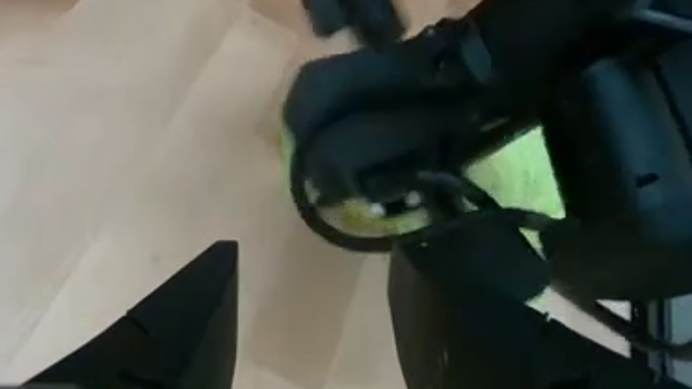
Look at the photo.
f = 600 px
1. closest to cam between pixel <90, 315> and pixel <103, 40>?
Pixel <90, 315>.
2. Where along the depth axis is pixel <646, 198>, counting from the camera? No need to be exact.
Approximately 8 inches.
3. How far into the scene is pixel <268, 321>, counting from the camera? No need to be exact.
Approximately 13 inches.
